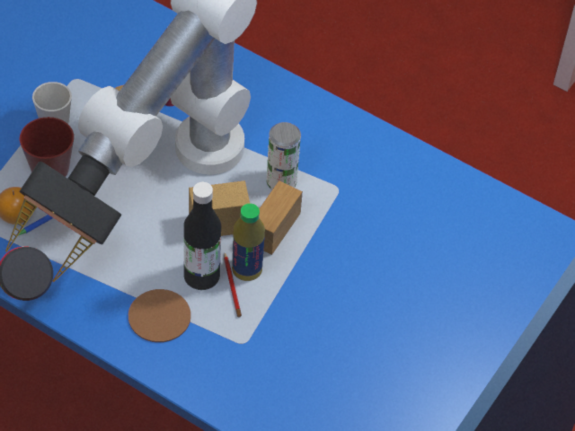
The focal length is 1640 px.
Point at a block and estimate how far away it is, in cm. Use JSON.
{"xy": [279, 214], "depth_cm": 270.9}
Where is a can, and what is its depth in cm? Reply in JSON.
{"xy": [25, 273], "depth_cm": 255.8}
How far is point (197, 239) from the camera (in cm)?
257.6
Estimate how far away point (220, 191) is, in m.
2.71
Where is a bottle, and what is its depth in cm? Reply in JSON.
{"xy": [248, 244], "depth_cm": 262.0}
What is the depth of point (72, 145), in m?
2.75
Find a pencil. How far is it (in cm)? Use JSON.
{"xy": [232, 285], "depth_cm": 268.6}
